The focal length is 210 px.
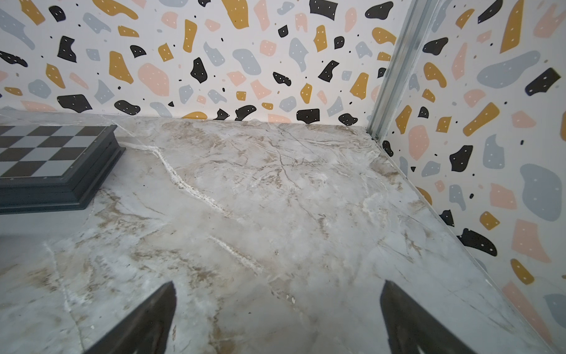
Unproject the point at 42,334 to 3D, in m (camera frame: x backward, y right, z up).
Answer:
(-0.153, -0.179, -0.110)

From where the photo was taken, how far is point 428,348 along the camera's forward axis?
0.069 metres

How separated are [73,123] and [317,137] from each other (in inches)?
17.82

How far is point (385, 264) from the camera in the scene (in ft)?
0.754

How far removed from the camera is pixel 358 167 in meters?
0.362

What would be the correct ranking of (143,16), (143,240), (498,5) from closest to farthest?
(143,240) → (498,5) → (143,16)

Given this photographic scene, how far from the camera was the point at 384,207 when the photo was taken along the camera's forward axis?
0.295 metres

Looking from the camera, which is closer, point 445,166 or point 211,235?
point 211,235

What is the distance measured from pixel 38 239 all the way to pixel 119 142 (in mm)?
176

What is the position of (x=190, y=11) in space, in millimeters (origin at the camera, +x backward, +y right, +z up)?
(-362, -163, 273)

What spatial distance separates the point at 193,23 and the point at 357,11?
12.06 inches

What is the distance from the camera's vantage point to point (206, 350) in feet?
0.518

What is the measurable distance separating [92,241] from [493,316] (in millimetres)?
399

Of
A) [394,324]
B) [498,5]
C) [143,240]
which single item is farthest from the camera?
[498,5]

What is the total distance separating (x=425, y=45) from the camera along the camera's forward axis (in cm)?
40.2

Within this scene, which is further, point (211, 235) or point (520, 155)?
point (520, 155)

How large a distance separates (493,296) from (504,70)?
0.268 m

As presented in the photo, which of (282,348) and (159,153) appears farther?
(159,153)

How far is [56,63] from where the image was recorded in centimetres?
38.2

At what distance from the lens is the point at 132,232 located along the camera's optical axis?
22.4cm

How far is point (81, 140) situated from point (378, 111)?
0.549 meters

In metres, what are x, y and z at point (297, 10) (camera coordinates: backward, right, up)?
(-0.382, 0.026, 0.285)

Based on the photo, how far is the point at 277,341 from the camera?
0.168 m
